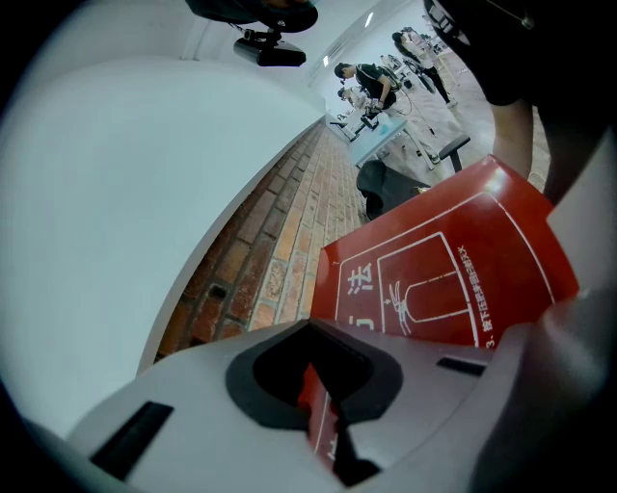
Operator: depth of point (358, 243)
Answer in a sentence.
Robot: I'd estimate 14.0 centimeters.
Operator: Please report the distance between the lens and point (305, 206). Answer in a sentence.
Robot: It's 60.2 centimeters away.
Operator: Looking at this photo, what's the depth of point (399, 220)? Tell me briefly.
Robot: Maybe 11.9 centimeters.
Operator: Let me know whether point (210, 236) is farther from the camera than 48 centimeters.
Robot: no
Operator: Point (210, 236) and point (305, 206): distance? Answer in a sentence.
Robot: The distance is about 44.4 centimeters.
